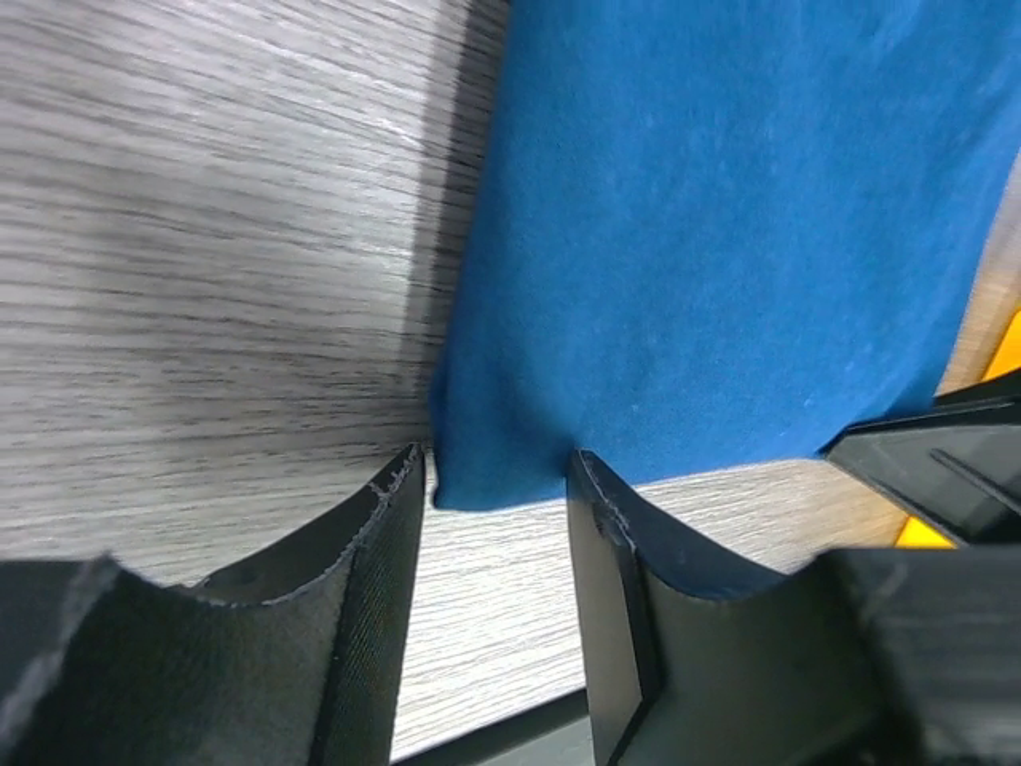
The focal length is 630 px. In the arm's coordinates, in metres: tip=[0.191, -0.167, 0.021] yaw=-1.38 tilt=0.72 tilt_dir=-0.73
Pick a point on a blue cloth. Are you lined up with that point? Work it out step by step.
Blue cloth: at (739, 198)
Spot straight below the gripper: (485, 452)
Gap right in the picture ≈ 0.076 m
Gap up in the picture ≈ 0.055 m
Picture right, in the arm's axes = (cos(yaw), sin(yaw)) = (cos(-1.38), sin(-1.38)) = (0.190, -0.982)
Picture up, in the arm's axes = (-sin(yaw), cos(yaw)) = (0.982, 0.190)
Move = gap right * picture right + gap up * picture up = 0.076 * (0.190, -0.982) + 0.055 * (0.982, 0.190) = (0.068, -0.064) m
Target = tip + move = (0.191, -0.167) + (0.068, -0.064) = (0.259, -0.231) m
Length of the move = sqrt(0.068^2 + (-0.064)^2) = 0.093 m
Lined up (within 0.02 m)? 0.093 >= 0.02, so no
